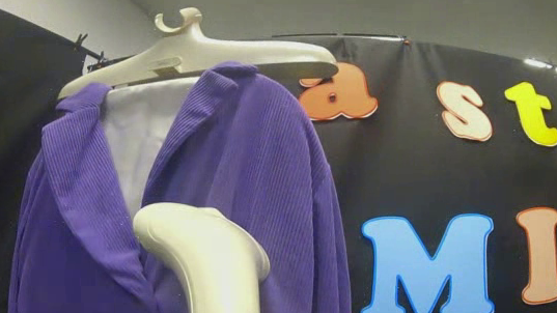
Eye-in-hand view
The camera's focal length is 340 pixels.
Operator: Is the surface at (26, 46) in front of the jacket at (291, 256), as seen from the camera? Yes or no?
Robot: no
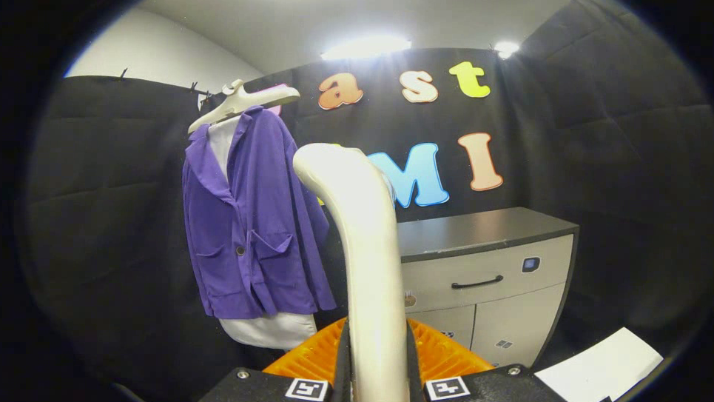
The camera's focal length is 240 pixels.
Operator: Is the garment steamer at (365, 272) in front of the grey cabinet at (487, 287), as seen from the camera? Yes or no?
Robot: yes
